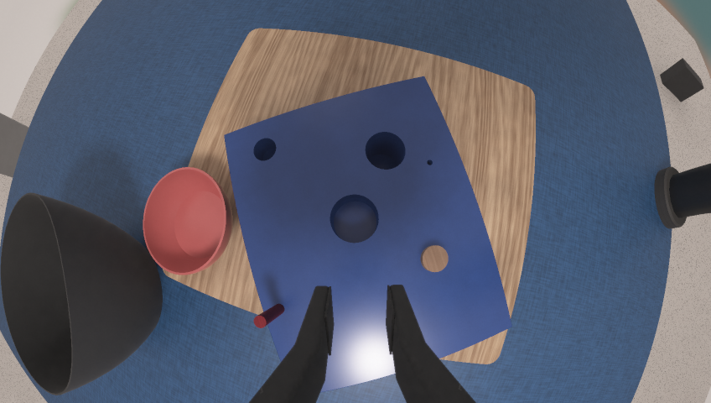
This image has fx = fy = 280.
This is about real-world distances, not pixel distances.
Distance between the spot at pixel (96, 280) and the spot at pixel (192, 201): 122 mm
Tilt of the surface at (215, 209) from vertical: 90°
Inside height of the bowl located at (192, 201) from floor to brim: 33 mm
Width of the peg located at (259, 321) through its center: 7 mm
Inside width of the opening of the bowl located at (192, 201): 87 mm
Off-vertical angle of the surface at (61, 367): 4°
